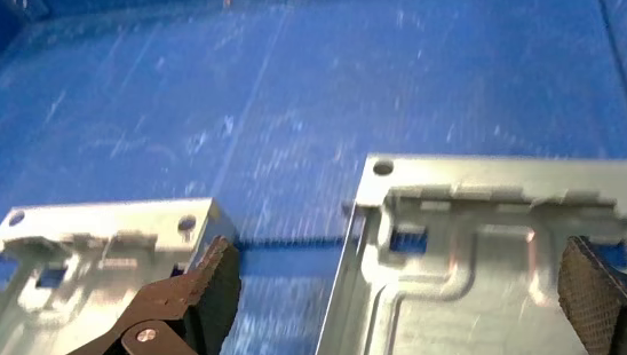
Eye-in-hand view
how far the metal plate at (494, 318) from the spot at pixel (457, 228) Answer: 1.4 inches
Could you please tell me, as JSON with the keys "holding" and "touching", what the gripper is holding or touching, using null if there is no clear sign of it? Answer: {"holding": null, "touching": null}
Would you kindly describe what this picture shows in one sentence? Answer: Two silvery stamped metal parts with holes lie on a scuffed blue surface, with dark textured gripper fingers visible at the lower edge of the view.
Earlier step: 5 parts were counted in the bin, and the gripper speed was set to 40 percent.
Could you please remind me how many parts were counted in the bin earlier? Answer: In the earlier step, 5 parts were counted in the bin.
I'd like the distance from the camera to the spot at pixel (18, 313). Answer: 8.8 inches
From this vantage point, how far off is the spot at pixel (564, 340)? Answer: 5.7 inches
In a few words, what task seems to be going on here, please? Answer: Possibly picking up metal parts
Of the two, the metal plate at (494, 318) and the spot at pixel (301, 293), which one is farther back? Answer: The spot at pixel (301, 293)
